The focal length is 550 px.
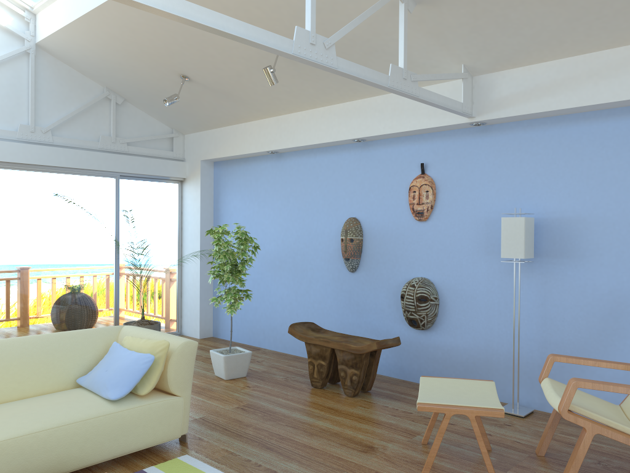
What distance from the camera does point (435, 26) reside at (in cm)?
382

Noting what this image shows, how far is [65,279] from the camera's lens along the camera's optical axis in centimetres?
590

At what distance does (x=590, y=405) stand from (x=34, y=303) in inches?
204

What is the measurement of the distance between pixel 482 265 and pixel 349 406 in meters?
1.55

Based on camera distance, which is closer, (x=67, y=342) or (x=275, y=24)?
(x=67, y=342)

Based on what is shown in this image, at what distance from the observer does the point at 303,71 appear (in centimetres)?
481

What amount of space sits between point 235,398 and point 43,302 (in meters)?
2.68

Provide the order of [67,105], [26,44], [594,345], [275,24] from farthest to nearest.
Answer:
1. [67,105]
2. [26,44]
3. [275,24]
4. [594,345]

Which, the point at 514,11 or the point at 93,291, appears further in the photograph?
the point at 93,291

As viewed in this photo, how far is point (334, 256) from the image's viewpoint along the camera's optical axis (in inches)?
216

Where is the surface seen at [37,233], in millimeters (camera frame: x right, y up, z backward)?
(-2892, 29, -5681)

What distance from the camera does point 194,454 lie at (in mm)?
3251

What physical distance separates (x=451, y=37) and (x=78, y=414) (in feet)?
11.2

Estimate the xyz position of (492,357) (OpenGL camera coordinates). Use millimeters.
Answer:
(1419, -967, -4362)

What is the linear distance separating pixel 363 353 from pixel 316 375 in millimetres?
584

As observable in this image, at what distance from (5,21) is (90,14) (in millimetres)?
1295

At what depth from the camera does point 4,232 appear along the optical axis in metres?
5.45

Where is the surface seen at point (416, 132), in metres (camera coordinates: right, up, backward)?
(0.88, 0.90, -4.75)

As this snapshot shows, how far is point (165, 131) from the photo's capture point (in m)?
6.80

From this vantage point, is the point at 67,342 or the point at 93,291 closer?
the point at 67,342

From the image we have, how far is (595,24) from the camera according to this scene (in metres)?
3.43

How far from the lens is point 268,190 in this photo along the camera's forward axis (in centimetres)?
617

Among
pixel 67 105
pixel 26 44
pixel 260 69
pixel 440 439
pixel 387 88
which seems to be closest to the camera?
pixel 440 439
